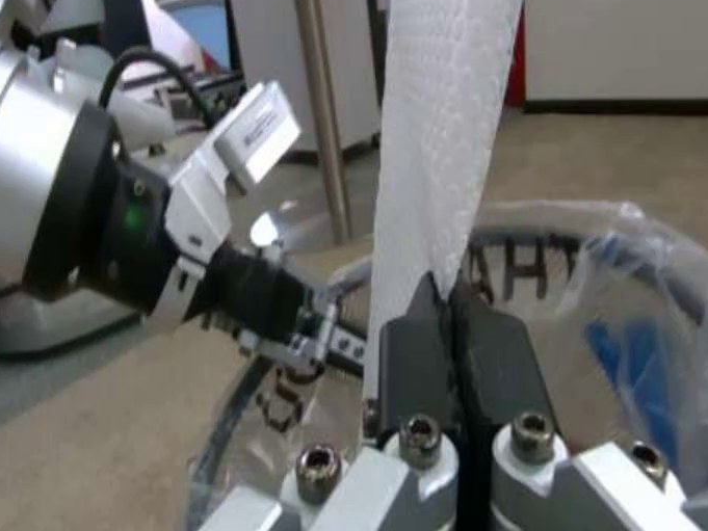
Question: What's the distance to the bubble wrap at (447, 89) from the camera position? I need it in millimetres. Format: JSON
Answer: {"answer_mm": 127}

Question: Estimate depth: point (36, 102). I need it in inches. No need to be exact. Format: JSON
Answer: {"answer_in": 9}

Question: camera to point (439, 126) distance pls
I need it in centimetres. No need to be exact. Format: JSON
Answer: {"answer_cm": 13}

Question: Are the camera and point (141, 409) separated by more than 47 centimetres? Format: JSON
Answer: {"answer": true}

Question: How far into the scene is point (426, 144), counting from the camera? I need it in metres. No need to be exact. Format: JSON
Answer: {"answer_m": 0.14}

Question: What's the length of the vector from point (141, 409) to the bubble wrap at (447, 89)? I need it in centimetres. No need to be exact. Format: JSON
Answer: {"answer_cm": 98}

